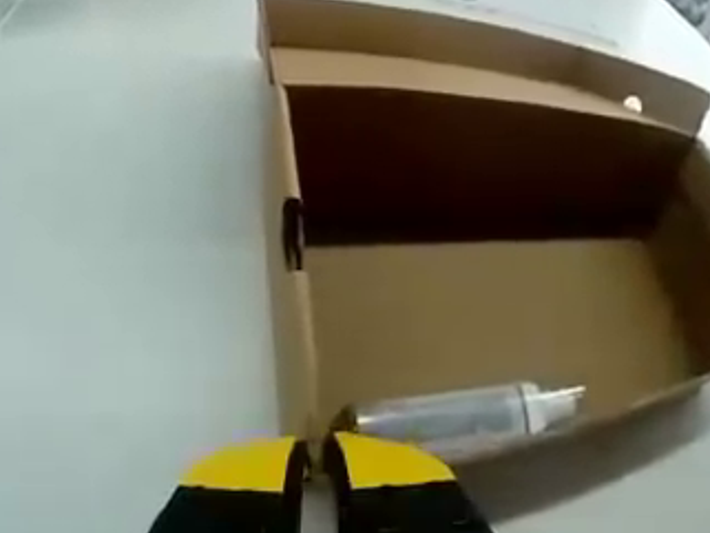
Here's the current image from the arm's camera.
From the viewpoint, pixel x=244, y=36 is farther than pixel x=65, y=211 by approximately 112 mm.
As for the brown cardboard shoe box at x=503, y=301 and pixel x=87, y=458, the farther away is the brown cardboard shoe box at x=503, y=301.
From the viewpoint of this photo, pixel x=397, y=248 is 260 mm away.
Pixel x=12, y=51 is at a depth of 288 mm.
